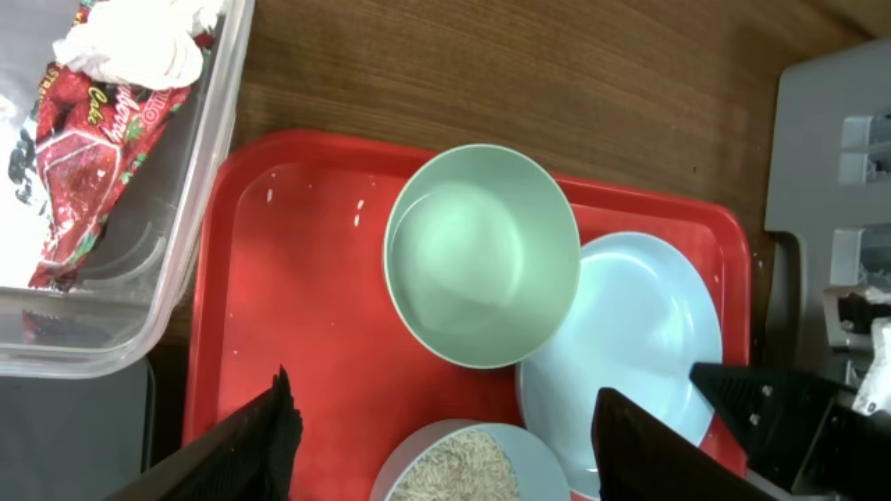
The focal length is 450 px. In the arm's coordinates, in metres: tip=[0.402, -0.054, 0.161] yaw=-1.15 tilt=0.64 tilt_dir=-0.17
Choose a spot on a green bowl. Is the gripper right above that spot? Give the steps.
Green bowl: pixel (481, 241)
Going straight down, the gripper lands at: (326, 330)
Offset right in the picture ≈ 0.096 m
Offset up in the picture ≈ 0.055 m
Picture right, in the arm's axes = (cos(yaw), sin(yaw)) = (cos(-1.15), sin(-1.15)) = (0.408, -0.913)
Picture up, in the arm's axes = (-sin(yaw), cos(yaw)) = (0.913, 0.408)
Move = offset right × picture right + offset up × picture up = 0.096 × (0.408, -0.913) + 0.055 × (0.913, 0.408) = (0.089, -0.065) m
Goal = tip + move = (0.402, -0.054) + (0.089, -0.065) = (0.491, -0.119) m
Distance to move = √(0.089² + (-0.065)²) = 0.110 m
Lined up (within 0.02 m)? 0.110 ≥ 0.02, so no
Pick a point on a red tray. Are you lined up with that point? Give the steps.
Red tray: pixel (295, 312)
Going straight down, the gripper lands at: (326, 330)
Offset right in the picture ≈ -0.017 m
Offset up in the picture ≈ 0.011 m
Picture right, in the arm's axes = (cos(yaw), sin(yaw)) = (cos(-1.15), sin(-1.15)) = (0.408, -0.913)
Picture up, in the arm's axes = (-sin(yaw), cos(yaw)) = (0.913, 0.408)
Move = offset right × picture right + offset up × picture up = -0.017 × (0.408, -0.913) + 0.011 × (0.913, 0.408) = (0.003, 0.020) m
Goal = tip + move = (0.402, -0.054) + (0.003, 0.020) = (0.405, -0.034) m
Distance to move = √(0.003² + 0.020²) = 0.02022 m
Lined up (within 0.02 m)? 0.02022 ≥ 0.02, so no
